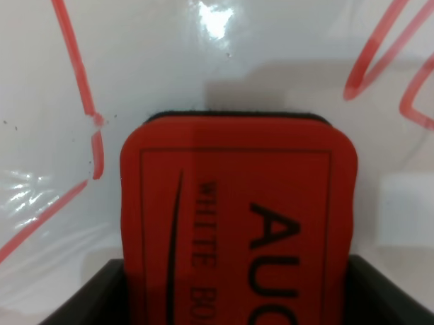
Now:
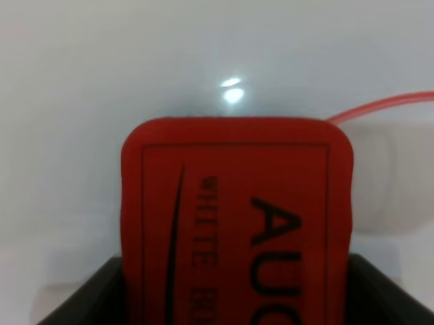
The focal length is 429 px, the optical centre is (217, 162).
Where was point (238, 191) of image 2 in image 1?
moved
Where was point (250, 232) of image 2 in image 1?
moved
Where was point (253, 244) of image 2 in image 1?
moved
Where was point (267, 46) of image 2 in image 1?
out of view
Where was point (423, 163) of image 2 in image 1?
out of view
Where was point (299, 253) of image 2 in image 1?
moved
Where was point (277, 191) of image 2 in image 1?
moved
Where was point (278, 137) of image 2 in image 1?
moved
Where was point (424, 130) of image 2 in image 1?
out of view
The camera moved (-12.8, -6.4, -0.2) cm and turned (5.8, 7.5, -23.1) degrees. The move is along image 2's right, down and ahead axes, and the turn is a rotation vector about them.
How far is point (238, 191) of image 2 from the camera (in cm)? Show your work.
In image 1: it moved, so can't triangulate
Estimated depth ≈ 10.0 cm
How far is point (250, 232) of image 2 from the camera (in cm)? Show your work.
In image 1: it moved, so can't triangulate
Estimated depth ≈ 10.0 cm
